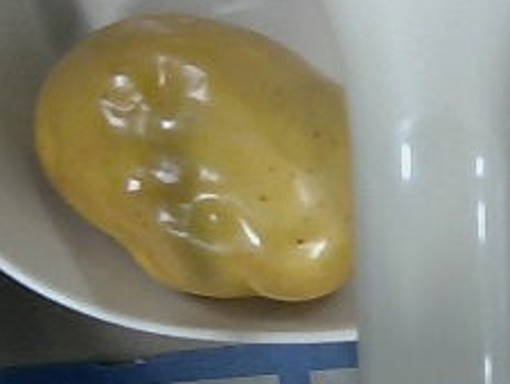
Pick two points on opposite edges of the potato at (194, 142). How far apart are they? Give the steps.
Physical span: about 7.0 cm
Edge pixels: (194, 16), (194, 294)
Span in the image = 294 - 16 = 278 px
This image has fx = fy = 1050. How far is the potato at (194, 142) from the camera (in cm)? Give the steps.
Depth = focal length * physical span / span in the image = 1050 * 7.0 / 278 = 26.4 cm
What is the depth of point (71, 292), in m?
0.26
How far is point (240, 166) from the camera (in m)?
0.25
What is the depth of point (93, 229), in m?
0.28
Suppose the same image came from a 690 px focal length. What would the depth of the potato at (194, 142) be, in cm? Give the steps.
Depth = focal length * physical span / span in the image = 690 * 7.0 / 278 = 17.4 cm
